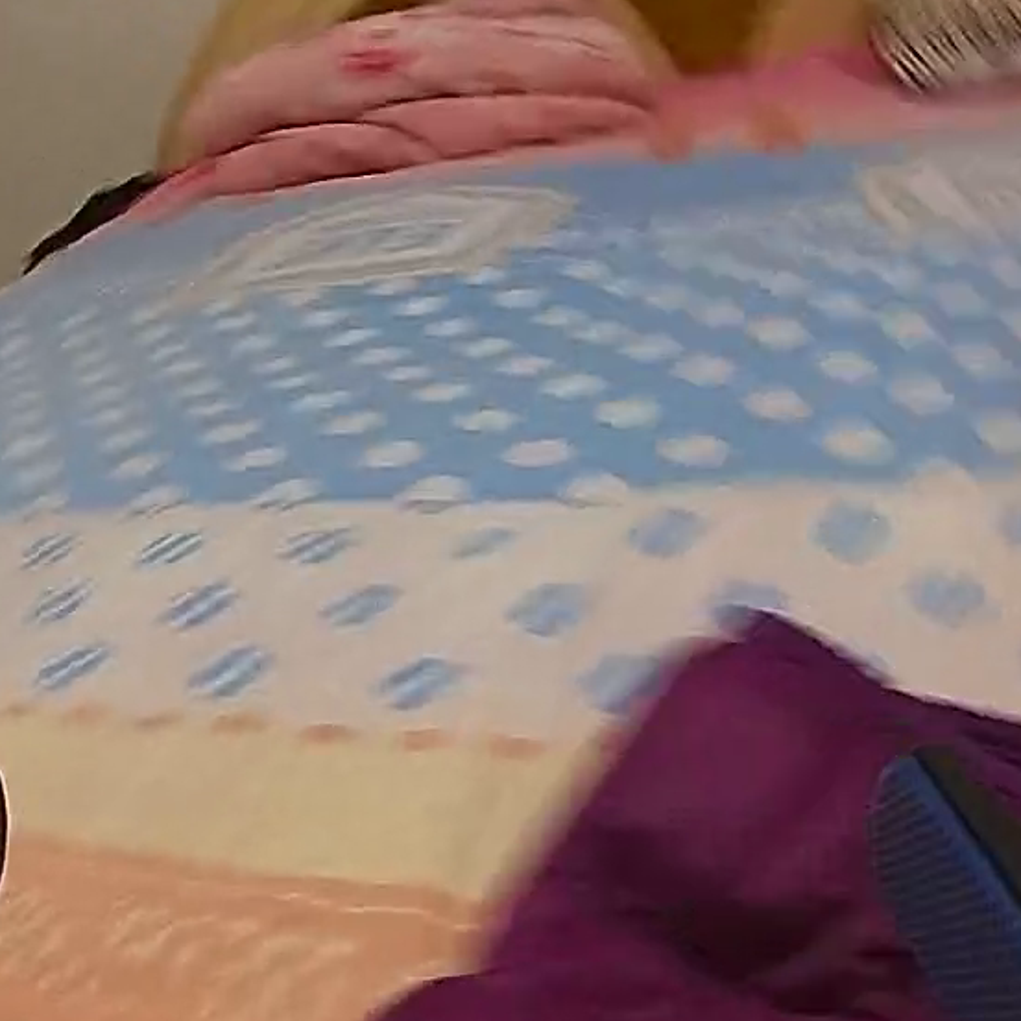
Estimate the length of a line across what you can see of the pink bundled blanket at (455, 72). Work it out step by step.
Physical span: about 56.9 cm
Edge pixels: (182, 121), (637, 40)
Apparent span = sqrt((637 - 182)^2 + (121 - 40)^2) = 462 px
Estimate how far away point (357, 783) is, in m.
0.332
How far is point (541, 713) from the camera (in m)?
0.345
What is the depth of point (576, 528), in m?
0.447
